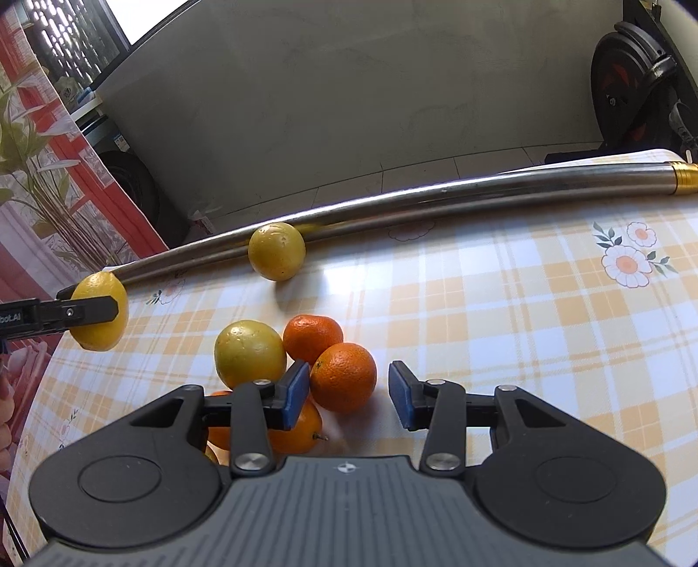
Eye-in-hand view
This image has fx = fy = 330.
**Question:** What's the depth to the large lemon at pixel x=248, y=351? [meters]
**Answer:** Somewhere near 0.18 meters.

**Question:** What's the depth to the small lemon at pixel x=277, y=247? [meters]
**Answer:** Somewhere near 0.24 meters.

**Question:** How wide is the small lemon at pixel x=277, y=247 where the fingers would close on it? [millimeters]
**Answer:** About 46 millimeters, judging by the image.

